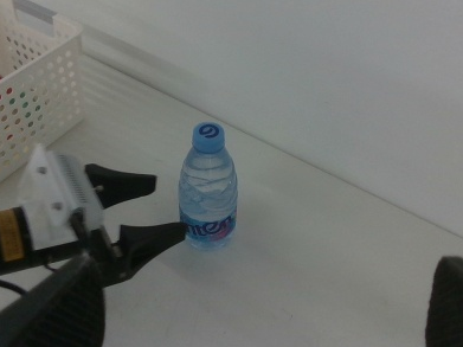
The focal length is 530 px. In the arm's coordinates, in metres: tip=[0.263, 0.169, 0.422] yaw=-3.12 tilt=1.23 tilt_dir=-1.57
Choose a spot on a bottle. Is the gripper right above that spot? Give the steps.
Bottle: at (209, 188)
Spot straight below the gripper: below the picture
Error right in the picture ~ -0.019 m
Error up in the picture ~ 0.327 m
Picture right, in the arm's axes = (cos(yaw), sin(yaw)) = (cos(-3.12), sin(-3.12)) = (-1.000, -0.022)
Picture up, in the arm's axes = (-sin(yaw), cos(yaw)) = (0.022, -1.000)
Move = error right * picture right + error up * picture up = -0.019 * (-1.000, -0.022) + 0.327 * (0.022, -1.000) = (0.026, -0.327) m
Goal = tip + move = (0.263, 0.169) + (0.026, -0.327) = (0.289, -0.158) m
Length of the move = sqrt(0.026**2 + (-0.327)**2) = 0.328 m
Lined up (within 0.02 m)? 0.328 >= 0.02, so no
